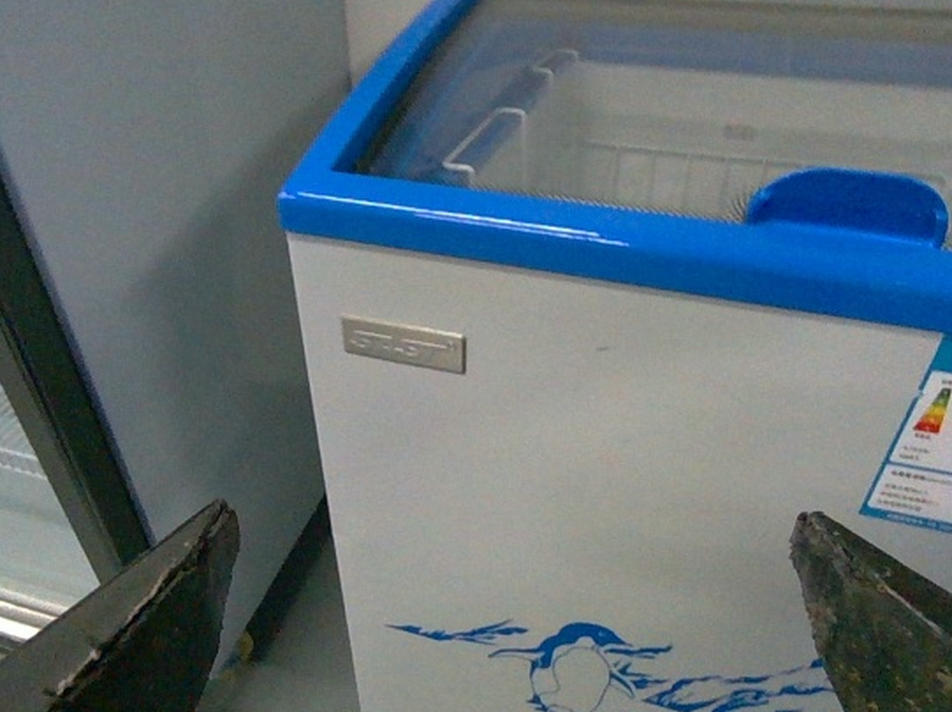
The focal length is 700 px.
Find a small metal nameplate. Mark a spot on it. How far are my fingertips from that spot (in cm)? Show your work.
Where the fingertips would meet: at (511, 532), depth ≈ 10.2 cm
Small metal nameplate: at (402, 345), depth ≈ 38.1 cm
Ahead = object depth − fingertip depth = 38.1 − 10.2 = 27.9 cm
Right of the fingertips ≈ -3.5 cm
Down from the fingertips ≈ -4.2 cm
Straight-line distance = √(ahead² + right² + down²) = √(27.9² + (-3.5)² + (-4.2)²) = 28.4 cm
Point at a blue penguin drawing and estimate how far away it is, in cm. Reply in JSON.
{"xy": [583, 665], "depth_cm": 49.2}
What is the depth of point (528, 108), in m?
0.59
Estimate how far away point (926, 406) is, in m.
0.30
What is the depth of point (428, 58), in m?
0.47
